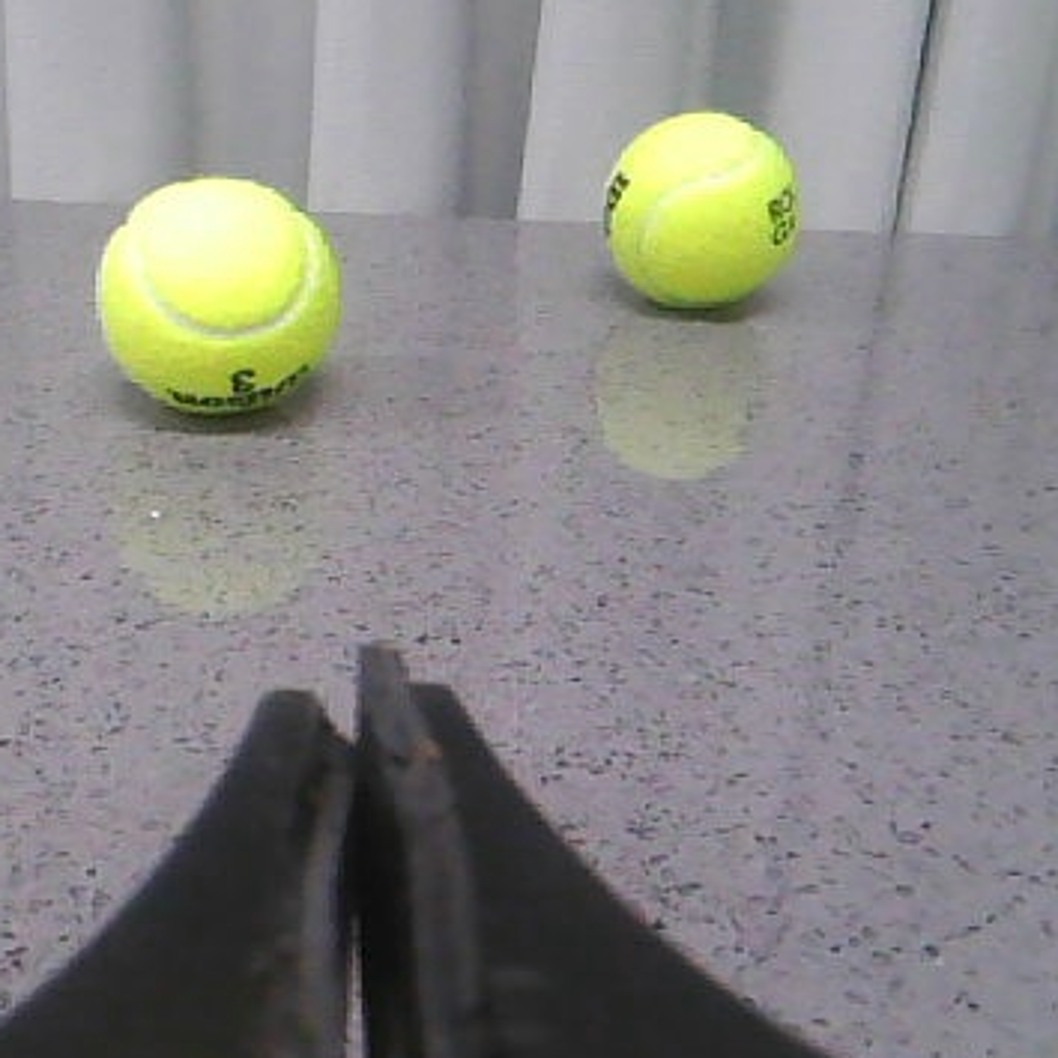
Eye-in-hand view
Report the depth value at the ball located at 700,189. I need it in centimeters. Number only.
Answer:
47.5
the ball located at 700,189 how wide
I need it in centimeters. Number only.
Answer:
6.2
